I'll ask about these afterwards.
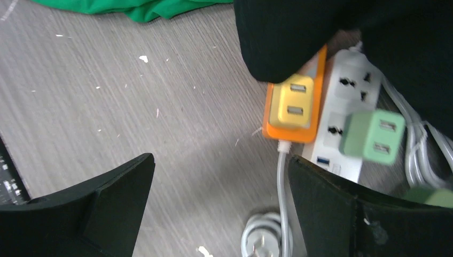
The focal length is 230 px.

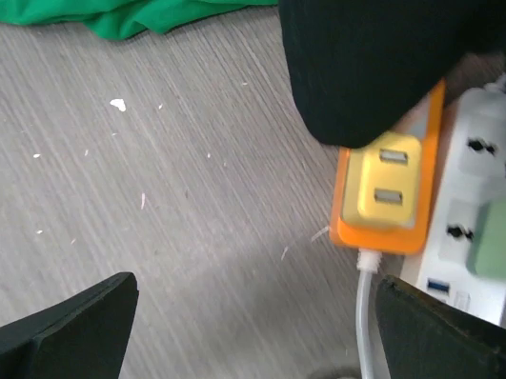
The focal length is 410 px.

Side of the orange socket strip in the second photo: right.
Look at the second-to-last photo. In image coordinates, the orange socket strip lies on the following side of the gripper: right.
